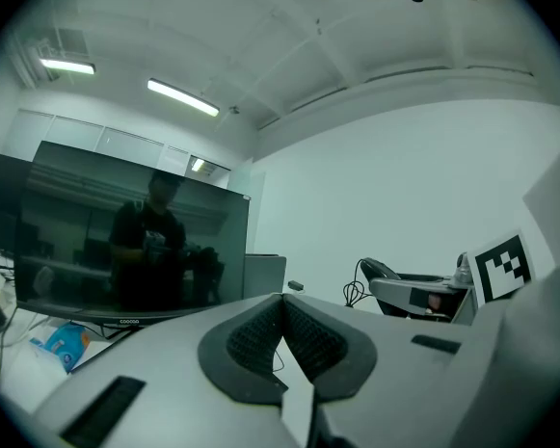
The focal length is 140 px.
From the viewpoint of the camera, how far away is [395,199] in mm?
1177

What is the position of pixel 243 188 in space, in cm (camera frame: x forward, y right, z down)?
(291.7, -75.8, -73.9)

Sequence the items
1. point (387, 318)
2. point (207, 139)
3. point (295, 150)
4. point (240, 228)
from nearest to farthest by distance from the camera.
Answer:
point (387, 318)
point (240, 228)
point (295, 150)
point (207, 139)

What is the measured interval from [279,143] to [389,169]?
2.220m

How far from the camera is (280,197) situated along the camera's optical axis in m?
2.316

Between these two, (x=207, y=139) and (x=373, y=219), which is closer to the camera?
(x=373, y=219)

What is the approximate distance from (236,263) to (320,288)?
139.9 cm

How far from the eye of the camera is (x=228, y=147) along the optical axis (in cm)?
316.5

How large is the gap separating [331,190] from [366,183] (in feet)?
1.424

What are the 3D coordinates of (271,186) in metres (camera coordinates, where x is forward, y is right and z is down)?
(2.560, -0.157, -0.676)

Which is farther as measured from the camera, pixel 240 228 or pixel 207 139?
pixel 207 139

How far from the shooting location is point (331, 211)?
165.9 centimetres

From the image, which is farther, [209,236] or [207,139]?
[207,139]

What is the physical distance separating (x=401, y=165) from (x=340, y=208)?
0.805 metres

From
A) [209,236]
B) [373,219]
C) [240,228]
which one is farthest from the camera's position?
[373,219]

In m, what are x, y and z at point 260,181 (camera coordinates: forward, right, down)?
(2.842, -0.388, -0.853)

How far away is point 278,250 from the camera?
2.133 metres

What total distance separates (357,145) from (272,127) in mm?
2442

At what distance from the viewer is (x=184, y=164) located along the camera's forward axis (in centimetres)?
259.6

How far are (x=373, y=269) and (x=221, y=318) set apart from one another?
0.197m

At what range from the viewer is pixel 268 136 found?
3.176 meters

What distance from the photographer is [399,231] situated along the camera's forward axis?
1.109m

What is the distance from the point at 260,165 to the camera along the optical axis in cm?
300.7
